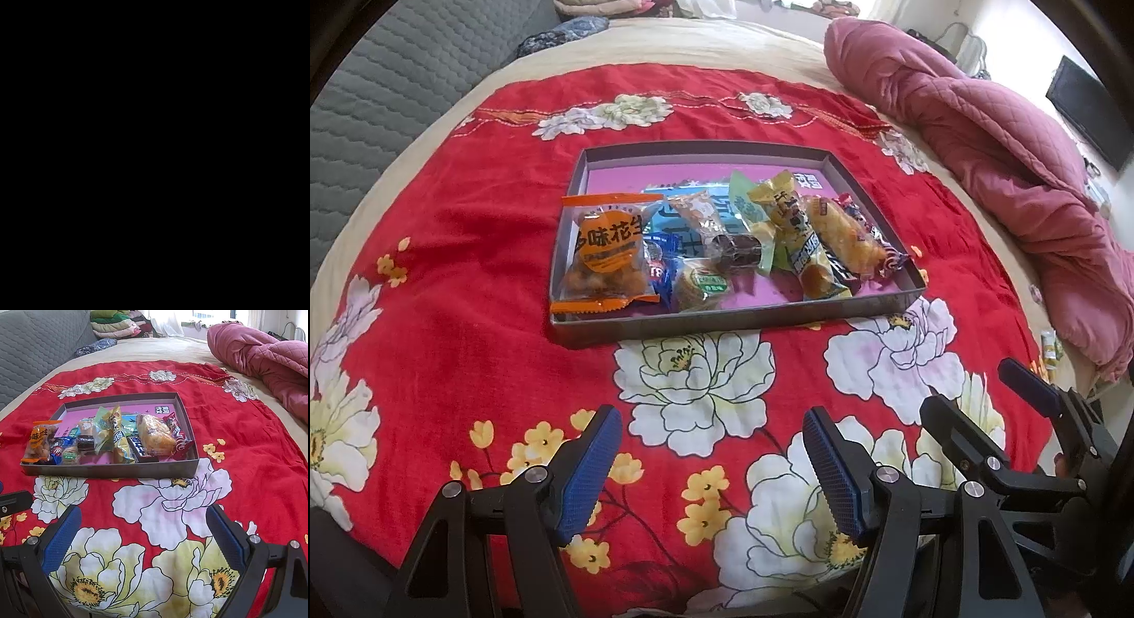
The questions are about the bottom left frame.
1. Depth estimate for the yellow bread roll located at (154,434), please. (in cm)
About 23 centimetres from the camera.
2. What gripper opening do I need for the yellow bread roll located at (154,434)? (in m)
That'd be about 0.05 metres.
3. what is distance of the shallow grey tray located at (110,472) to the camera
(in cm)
The camera is 23 centimetres from the shallow grey tray located at (110,472).
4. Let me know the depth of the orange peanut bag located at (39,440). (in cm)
I'd estimate 23 centimetres.
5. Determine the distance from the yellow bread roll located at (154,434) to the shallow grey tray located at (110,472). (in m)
Straight line: 0.08 metres.
